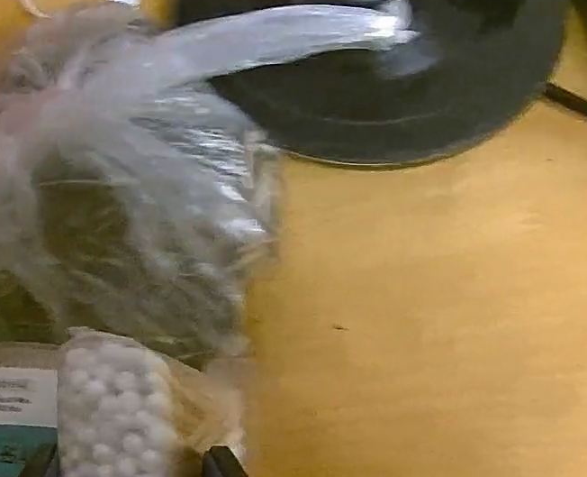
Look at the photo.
* **camera depth of pixel 16,264:** 192 mm
* **depth at pixel 255,203:** 207 mm
* **pixel 226,121 range from camera:** 205 mm
* **measured distance pixel 256,426 to pixel 226,121:** 94 mm
